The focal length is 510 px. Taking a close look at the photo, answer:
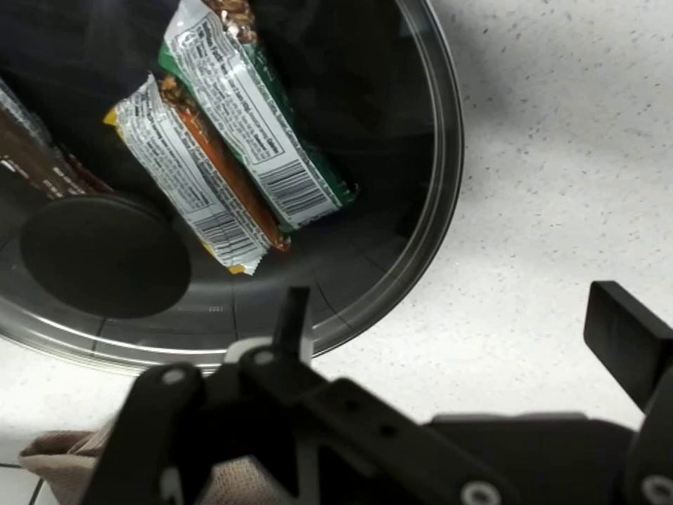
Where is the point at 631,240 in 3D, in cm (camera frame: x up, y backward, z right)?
(0.8, -33.8, 19.9)

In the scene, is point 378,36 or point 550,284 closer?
point 378,36

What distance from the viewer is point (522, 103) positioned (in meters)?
0.275

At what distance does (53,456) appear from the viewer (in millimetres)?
441

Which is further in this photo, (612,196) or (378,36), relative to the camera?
(612,196)

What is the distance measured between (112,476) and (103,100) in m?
0.235

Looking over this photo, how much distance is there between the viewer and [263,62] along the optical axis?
234 millimetres

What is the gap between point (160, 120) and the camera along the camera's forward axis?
247 millimetres

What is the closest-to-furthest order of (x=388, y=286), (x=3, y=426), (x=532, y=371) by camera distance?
(x=388, y=286) < (x=532, y=371) < (x=3, y=426)

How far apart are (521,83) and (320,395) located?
0.232 meters

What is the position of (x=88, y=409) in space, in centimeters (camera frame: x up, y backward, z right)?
(-13.5, -45.1, -21.4)

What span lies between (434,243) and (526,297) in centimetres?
15.5

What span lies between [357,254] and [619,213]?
17.2 centimetres

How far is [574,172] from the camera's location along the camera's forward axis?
0.996 feet

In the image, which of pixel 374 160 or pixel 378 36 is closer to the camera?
pixel 378 36

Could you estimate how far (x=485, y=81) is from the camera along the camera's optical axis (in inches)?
10.49

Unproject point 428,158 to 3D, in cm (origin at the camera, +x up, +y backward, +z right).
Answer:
(5.0, -26.7, 4.9)

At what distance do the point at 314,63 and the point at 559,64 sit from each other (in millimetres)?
127

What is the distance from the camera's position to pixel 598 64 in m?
0.261

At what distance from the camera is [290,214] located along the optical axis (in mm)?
284

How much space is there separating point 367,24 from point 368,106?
41 millimetres

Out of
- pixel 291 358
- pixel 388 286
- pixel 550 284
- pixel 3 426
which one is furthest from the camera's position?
pixel 3 426

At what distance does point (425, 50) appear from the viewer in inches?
7.89
